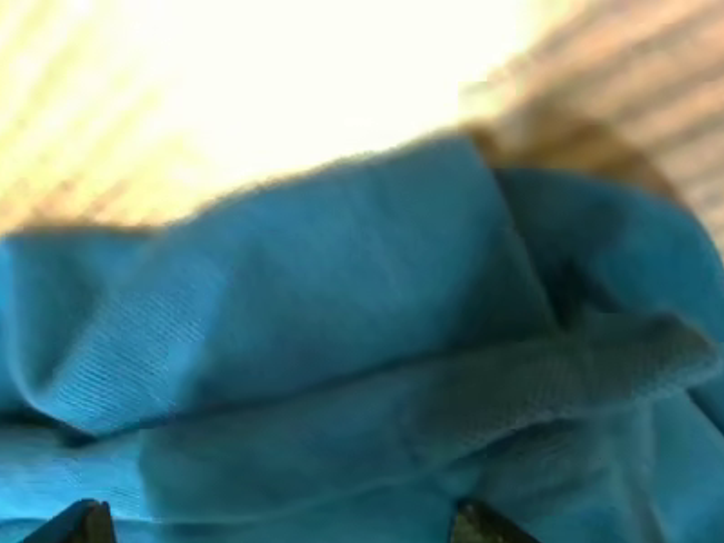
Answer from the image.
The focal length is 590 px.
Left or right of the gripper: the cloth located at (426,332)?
right
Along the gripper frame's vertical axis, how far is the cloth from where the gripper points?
0.023 metres up
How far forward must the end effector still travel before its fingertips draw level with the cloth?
0.028 metres
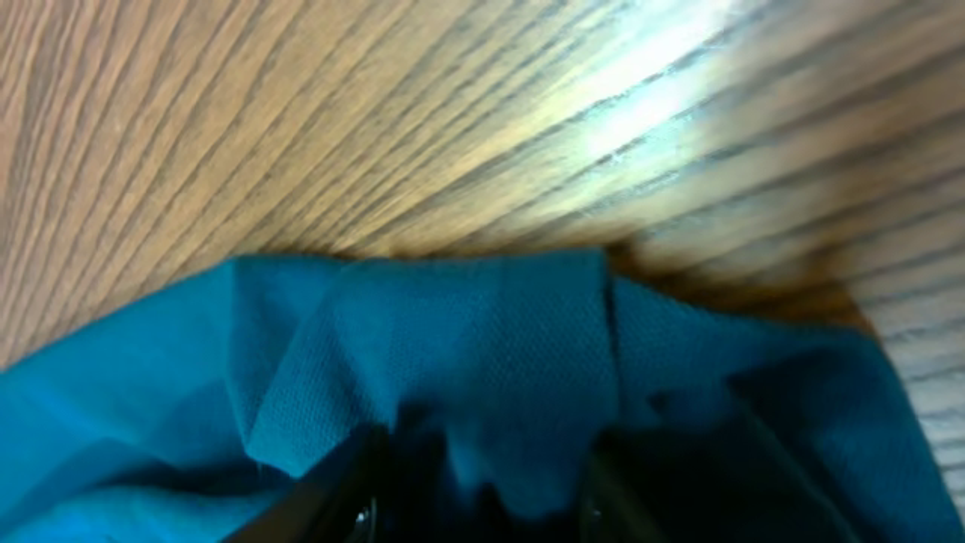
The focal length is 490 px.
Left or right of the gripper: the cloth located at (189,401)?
left
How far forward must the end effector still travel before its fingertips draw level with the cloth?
0.067 metres
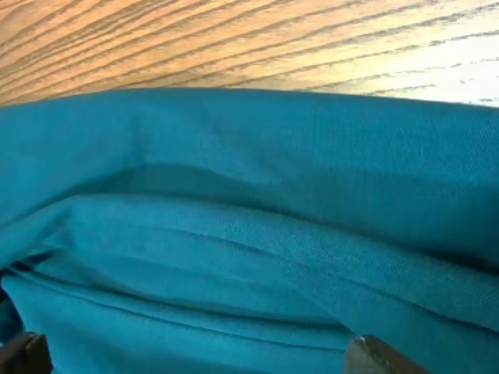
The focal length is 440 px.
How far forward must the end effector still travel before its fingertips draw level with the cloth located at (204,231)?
0.122 metres
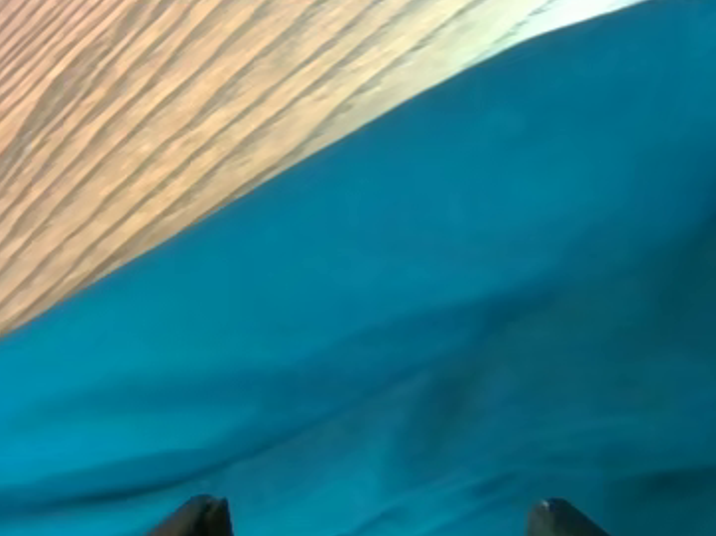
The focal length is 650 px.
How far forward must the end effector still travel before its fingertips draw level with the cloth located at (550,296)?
0.085 metres
